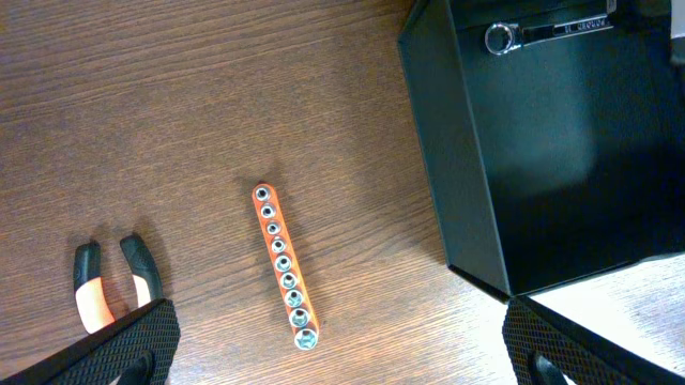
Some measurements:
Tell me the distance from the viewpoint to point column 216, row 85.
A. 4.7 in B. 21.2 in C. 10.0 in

C

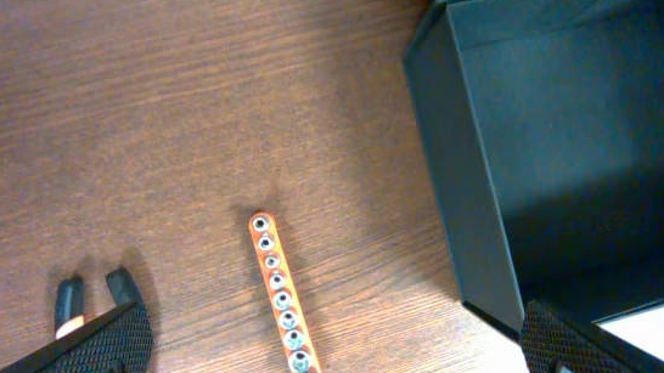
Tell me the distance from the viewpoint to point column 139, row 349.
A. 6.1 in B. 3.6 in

B

